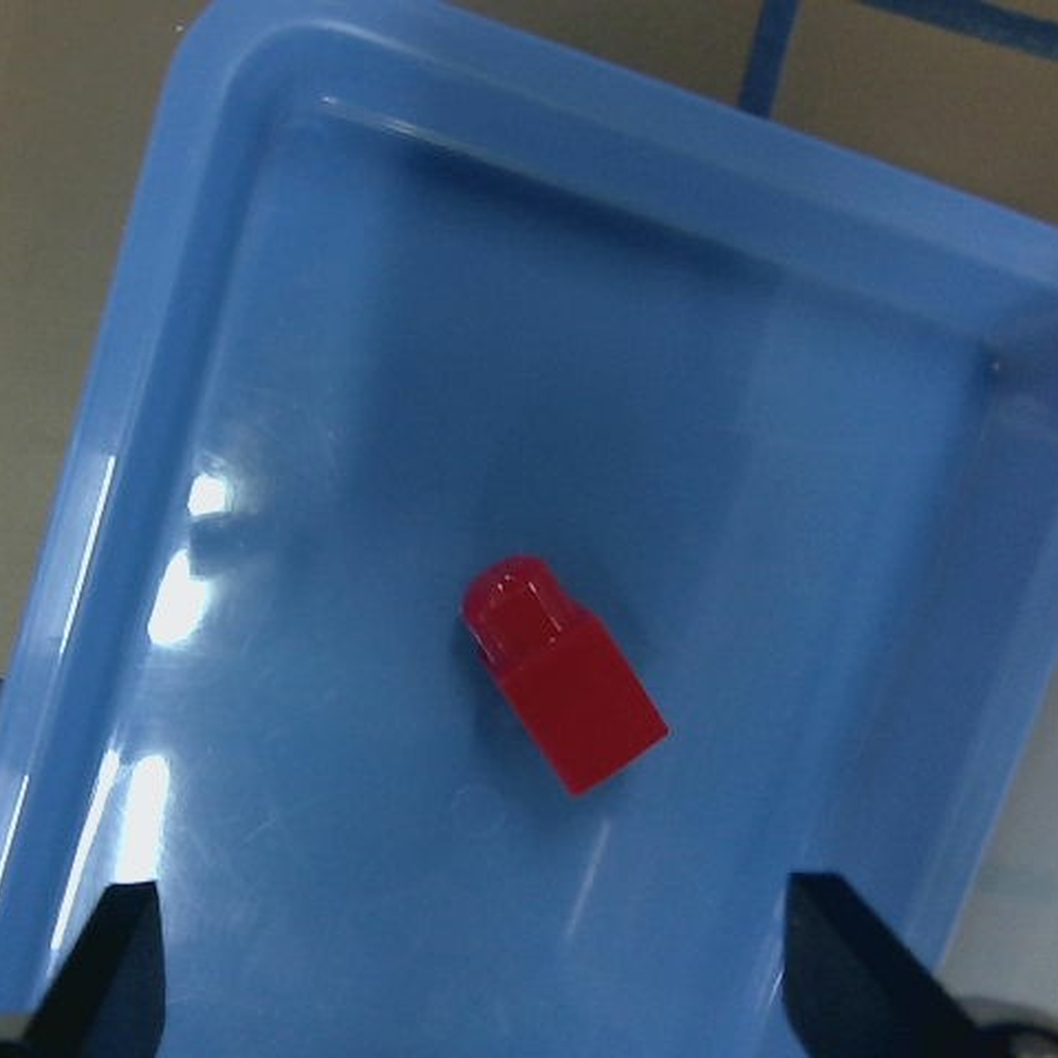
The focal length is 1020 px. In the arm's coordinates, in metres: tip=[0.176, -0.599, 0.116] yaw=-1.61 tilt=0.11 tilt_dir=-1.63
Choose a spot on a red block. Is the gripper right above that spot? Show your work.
Red block: at (565, 677)
Where the gripper would land: (387, 696)
Error right in the image: about 0.041 m
Error up in the image: about 0.012 m
Image right, in the arm's axes = (cos(yaw), sin(yaw)) = (cos(-1.61), sin(-1.61)) = (-0.039, -0.999)
Image up, in the arm's axes = (-sin(yaw), cos(yaw)) = (0.999, -0.039)
Move = error right * image right + error up * image up = 0.041 * (-0.039, -0.999) + 0.012 * (0.999, -0.039) = (0.010, -0.041) m
Goal = tip + move = (0.176, -0.599) + (0.010, -0.041) = (0.186, -0.640) m
Length of the move = sqrt(0.010^2 + (-0.041)^2) = 0.042 m
Lined up (within 0.02 m)? 0.042 >= 0.02, so no
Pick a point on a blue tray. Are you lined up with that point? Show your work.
Blue tray: at (106, 574)
Where the gripper would land: (387, 696)
Error right in the image: about -0.070 m
Error up in the image: about 0.039 m
Image right, in the arm's axes = (cos(yaw), sin(yaw)) = (cos(-1.61), sin(-1.61)) = (-0.039, -0.999)
Image up, in the arm's axes = (-sin(yaw), cos(yaw)) = (0.999, -0.039)
Move = error right * image right + error up * image up = -0.070 * (-0.039, -0.999) + 0.039 * (0.999, -0.039) = (0.042, 0.068) m
Goal = tip + move = (0.176, -0.599) + (0.042, 0.068) = (0.218, -0.531) m
Length of the move = sqrt(0.042^2 + 0.068^2) = 0.080 m
Lined up (within 0.02 m)? 0.080 >= 0.02, so no
